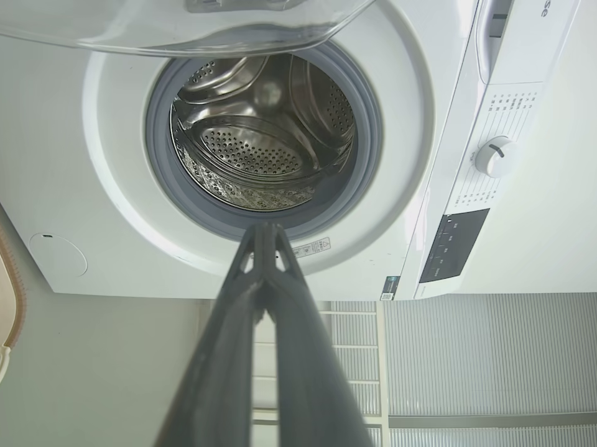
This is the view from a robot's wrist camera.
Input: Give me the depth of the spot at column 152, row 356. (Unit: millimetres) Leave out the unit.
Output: 1172
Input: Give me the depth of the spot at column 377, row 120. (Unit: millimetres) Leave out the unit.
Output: 435
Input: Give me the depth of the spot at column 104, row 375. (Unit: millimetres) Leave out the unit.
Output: 849
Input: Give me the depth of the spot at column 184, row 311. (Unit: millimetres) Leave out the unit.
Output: 1534
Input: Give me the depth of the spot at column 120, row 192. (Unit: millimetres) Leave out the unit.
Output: 479
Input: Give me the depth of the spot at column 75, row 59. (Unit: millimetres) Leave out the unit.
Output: 353
